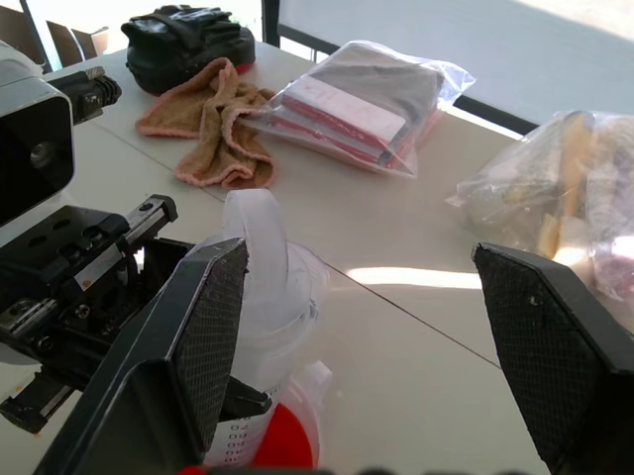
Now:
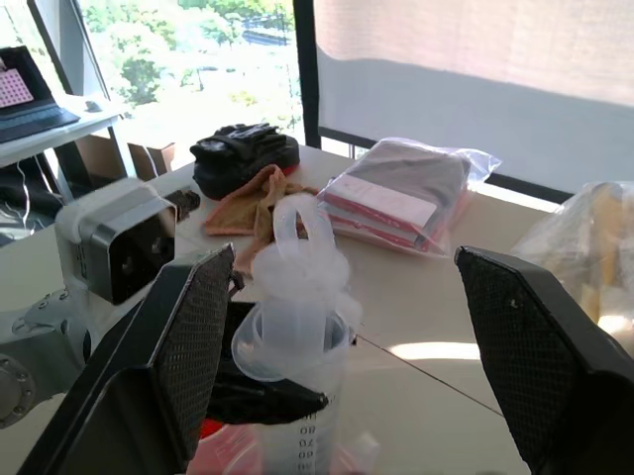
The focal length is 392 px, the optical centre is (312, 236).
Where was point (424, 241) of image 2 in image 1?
[389, 158]
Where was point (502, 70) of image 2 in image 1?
out of view
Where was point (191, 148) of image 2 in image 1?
[123, 27]
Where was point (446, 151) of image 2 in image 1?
[418, 62]
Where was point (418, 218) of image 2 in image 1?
[385, 132]
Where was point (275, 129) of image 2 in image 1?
[228, 15]
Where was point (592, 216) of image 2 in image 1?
[564, 144]
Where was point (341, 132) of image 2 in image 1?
[303, 32]
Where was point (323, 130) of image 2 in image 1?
[283, 28]
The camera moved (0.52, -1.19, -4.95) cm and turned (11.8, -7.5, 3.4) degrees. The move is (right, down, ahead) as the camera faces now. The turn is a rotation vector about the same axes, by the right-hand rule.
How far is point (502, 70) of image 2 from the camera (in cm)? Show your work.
Match in image 1: out of view, so can't triangulate
Depth by eye ≈ 80.4 cm
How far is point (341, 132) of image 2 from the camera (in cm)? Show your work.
Match in image 1: (303, 32)
Lens distortion: small
Corrected for the turn = (303, 32) rotated by (-11.8, 7.5, -3.4) degrees = (344, 125)
Shift in y = 125 - 132 = -7 px, too small to triangulate
Depth by eye ≈ 118.4 cm
